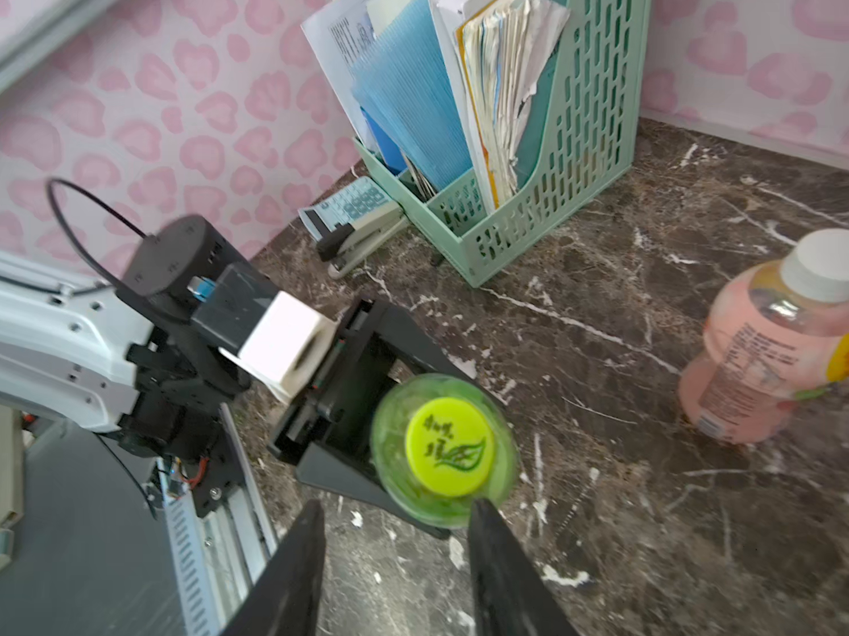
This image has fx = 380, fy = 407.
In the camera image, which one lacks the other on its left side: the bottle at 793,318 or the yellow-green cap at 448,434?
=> the yellow-green cap
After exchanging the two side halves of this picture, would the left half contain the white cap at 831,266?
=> yes
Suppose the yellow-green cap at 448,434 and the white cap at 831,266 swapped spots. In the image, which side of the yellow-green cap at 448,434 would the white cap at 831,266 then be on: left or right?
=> left
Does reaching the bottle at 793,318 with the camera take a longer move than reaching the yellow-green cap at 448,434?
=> yes
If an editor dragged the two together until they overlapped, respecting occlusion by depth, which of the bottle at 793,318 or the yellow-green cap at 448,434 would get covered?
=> the bottle
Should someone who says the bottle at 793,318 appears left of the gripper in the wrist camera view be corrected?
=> yes
